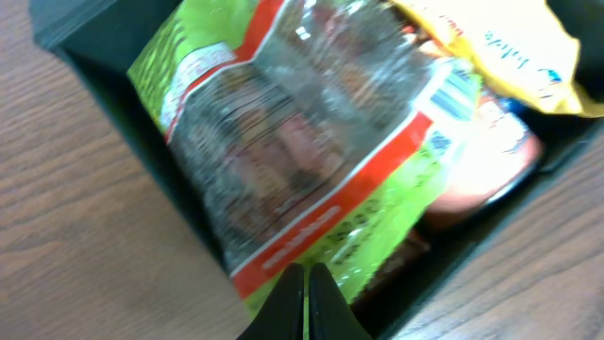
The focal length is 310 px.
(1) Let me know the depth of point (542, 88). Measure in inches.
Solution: ~5 in.
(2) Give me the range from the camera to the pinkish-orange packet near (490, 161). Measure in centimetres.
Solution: ~12 cm.
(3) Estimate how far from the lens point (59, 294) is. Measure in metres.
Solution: ~0.18 m.
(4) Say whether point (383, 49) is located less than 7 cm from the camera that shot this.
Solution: Nope.
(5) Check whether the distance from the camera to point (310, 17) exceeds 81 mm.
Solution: Yep.
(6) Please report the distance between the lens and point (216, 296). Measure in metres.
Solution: ~0.18 m.
